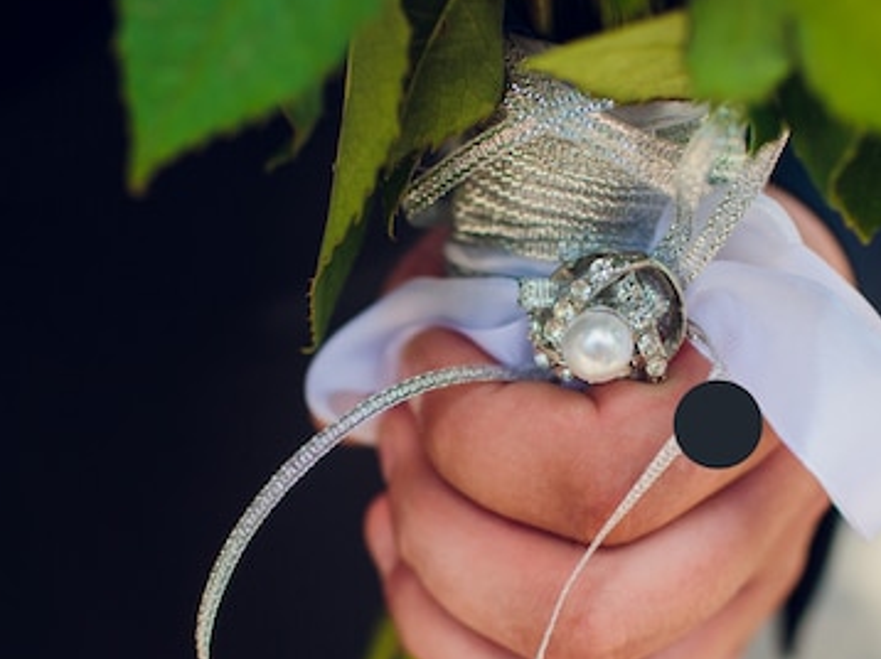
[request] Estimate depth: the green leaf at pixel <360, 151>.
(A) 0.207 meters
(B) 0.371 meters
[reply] B
